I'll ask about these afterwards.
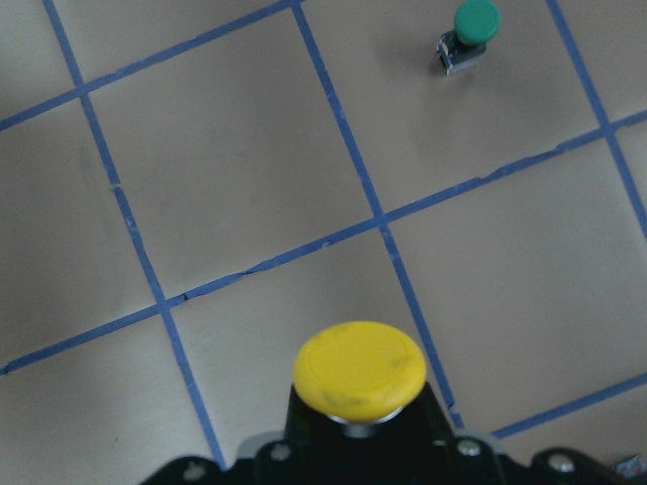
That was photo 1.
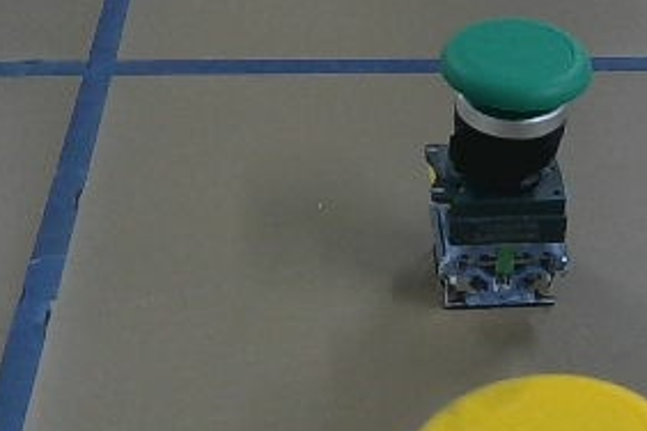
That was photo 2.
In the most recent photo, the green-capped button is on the right.
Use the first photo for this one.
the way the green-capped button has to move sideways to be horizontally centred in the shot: left.
